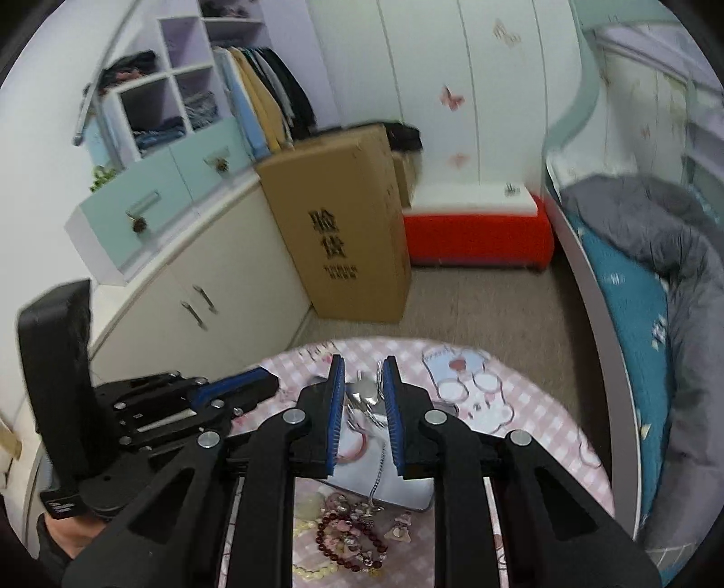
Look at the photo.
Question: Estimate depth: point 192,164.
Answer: ~775 millimetres

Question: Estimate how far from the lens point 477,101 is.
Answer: ~1078 millimetres

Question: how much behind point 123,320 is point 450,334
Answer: ~673 millimetres

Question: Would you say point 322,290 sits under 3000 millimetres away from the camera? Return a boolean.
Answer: true

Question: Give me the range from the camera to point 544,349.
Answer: ~994 millimetres

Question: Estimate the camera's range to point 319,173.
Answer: ~877 millimetres

